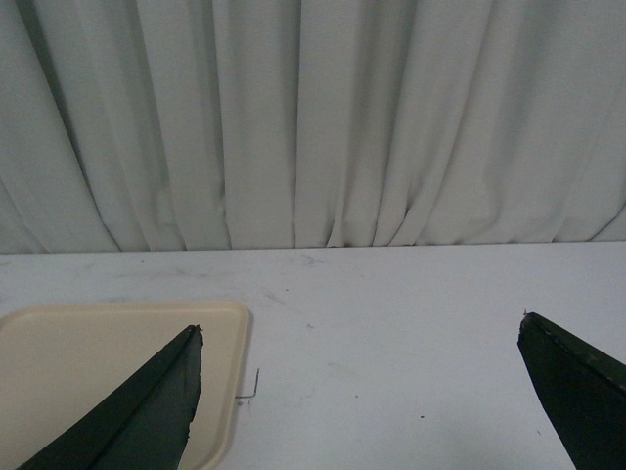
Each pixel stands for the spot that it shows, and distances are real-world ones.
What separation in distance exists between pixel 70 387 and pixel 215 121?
33.6 centimetres

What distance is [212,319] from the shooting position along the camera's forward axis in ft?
1.589

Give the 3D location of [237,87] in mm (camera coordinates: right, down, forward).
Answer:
(-90, -179, 457)

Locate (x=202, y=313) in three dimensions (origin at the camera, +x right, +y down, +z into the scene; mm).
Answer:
(-140, 94, 492)

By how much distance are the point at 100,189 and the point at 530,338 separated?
1.908ft

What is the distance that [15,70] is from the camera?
17.55 inches

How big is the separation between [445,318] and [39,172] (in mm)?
566

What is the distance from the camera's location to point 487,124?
1.646 feet

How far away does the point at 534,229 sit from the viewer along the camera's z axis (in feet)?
2.014

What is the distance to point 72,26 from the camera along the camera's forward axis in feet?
1.406

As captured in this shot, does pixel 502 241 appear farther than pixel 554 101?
Yes

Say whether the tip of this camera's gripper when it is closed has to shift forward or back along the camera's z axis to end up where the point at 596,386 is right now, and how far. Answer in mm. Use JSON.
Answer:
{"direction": "back", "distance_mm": 25}

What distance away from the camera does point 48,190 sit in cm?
53.5

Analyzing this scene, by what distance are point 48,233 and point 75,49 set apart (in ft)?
0.943

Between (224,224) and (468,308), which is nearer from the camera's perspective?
(468,308)

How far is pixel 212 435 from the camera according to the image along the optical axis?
13.85 inches

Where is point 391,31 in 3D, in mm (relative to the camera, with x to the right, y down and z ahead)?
(91, -242, 451)

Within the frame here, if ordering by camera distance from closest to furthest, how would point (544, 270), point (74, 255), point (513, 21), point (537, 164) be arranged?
point (513, 21) → point (537, 164) → point (544, 270) → point (74, 255)

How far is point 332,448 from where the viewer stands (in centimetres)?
34.2

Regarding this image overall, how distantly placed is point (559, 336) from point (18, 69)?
1.893 ft

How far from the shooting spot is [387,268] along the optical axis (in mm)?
577

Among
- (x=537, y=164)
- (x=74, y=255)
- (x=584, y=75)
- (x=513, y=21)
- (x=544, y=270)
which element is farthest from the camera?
(x=74, y=255)

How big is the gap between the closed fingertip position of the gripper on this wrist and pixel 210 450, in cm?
30.5

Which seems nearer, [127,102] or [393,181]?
[127,102]

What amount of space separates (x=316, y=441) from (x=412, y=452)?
3.33 inches

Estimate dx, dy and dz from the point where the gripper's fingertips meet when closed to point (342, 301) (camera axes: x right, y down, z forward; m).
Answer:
(0.031, 0.058, 0.414)

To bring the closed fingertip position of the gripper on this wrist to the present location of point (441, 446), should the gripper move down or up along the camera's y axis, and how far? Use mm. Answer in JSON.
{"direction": "down", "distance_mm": 161}
